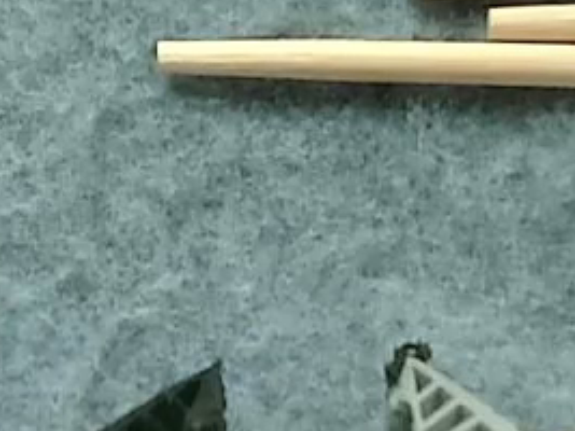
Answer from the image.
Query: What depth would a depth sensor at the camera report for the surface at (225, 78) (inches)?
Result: 5
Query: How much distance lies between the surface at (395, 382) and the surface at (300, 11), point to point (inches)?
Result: 2
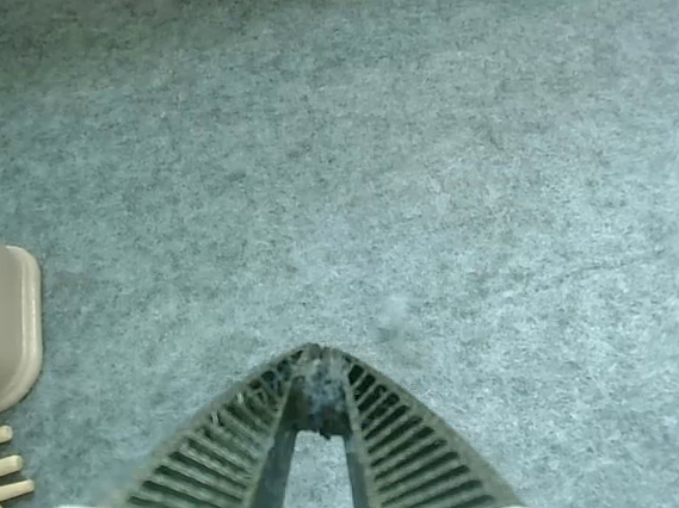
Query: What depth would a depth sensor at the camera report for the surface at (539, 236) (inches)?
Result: 9
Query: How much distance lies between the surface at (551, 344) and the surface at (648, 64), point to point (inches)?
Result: 6
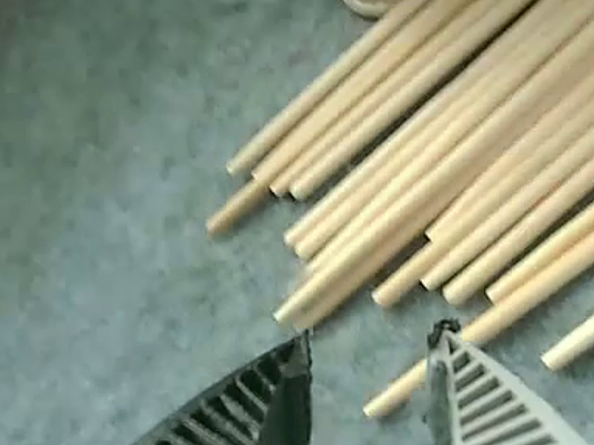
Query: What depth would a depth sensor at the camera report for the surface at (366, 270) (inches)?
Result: 8
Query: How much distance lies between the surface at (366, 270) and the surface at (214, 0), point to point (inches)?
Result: 5
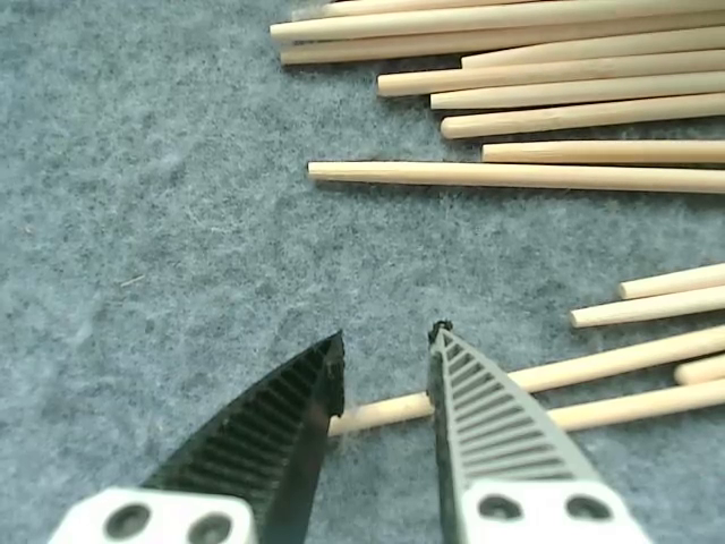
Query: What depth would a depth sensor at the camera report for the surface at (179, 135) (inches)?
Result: 6
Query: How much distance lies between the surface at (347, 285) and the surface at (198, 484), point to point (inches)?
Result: 3
